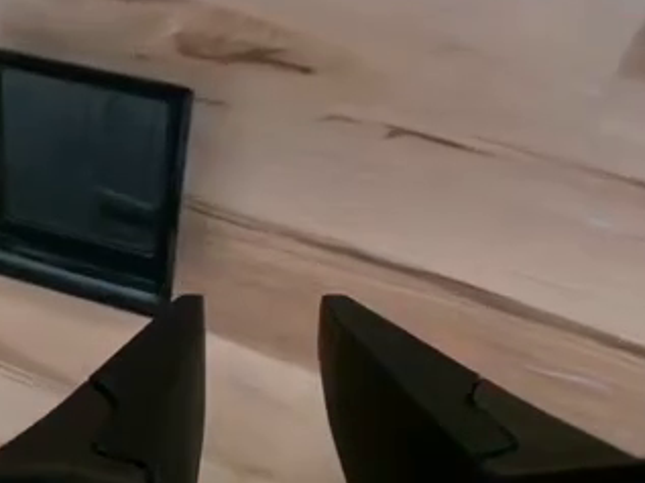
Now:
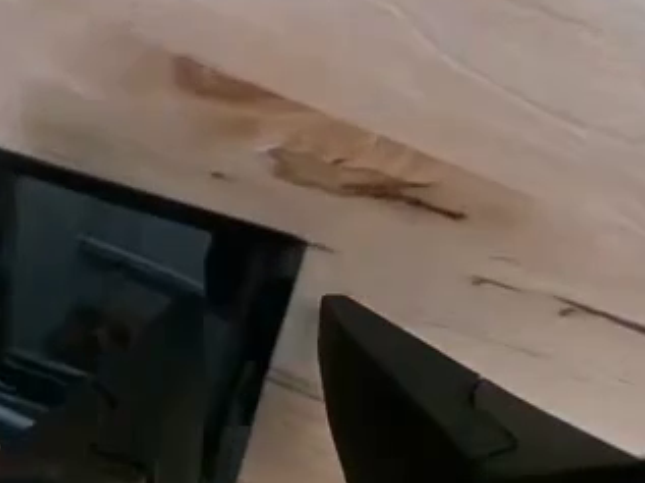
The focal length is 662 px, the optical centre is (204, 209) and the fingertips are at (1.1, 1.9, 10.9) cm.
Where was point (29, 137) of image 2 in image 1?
[5, 36]
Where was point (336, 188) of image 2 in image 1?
[222, 57]
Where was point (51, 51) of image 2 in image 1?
out of view
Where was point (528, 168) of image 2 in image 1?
[350, 30]
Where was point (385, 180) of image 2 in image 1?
[255, 48]
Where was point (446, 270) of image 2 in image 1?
[305, 111]
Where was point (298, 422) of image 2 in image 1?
[218, 241]
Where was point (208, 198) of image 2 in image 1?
[134, 72]
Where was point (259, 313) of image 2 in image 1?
[174, 154]
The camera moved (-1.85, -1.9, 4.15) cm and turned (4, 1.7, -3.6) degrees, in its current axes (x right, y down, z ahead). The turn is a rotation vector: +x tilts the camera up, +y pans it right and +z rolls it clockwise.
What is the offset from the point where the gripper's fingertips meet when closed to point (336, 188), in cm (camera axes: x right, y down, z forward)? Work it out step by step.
In image 1: (222, 57)
Lens distortion: small
With the camera's turn undone = (222, 57) rotated by (-4, -1.7, 3.6) degrees = (210, 106)
Shift in x = 210 - 336 = -126 px
Pixels from centre = 210 - 204 = 6 px
Depth = (focal length * move right - pixels from centre * move ahead) / shift = (662 * (-1.85) - 6 * 4.15) / (-126) = (-1224.7 - 24.9) / (-126) = -1249.6 / (-126) = 9.9 cm
Right of the camera = (x - centre x) * depth / focal length = (336 - 204) * 9.9 / 662 = 2.0 cm
Down from the camera = (y - centre y) * depth / focal length = (188 - 209) * 9.9 / 662 = -0.3 cm
Offset = (right, down, depth) - fingertips = (2.0, -0.3, 9.9) - (1.1, 1.9, 10.9) = (0.9, -2.2, -1.0) cm
Between the fingers? no
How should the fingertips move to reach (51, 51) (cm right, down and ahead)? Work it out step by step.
In image 1: out of view, so can't triangulate
Estimated depth ~ 10.7 cm
Right of the camera = (x - centre x) * depth / focal length = (51 - 204) * 10.7 / 662 = -2.5 cm
Down from the camera = (y - centre y) * depth / focal length = (51 - 209) * 10.7 / 662 = -2.6 cm
Offset = (right, down, depth) - fingertips = (-2.5, -2.6, 10.7) - (1.1, 1.9, 10.9) = (-3.6, -4.5, -0.2) cm
Between the fingers? no
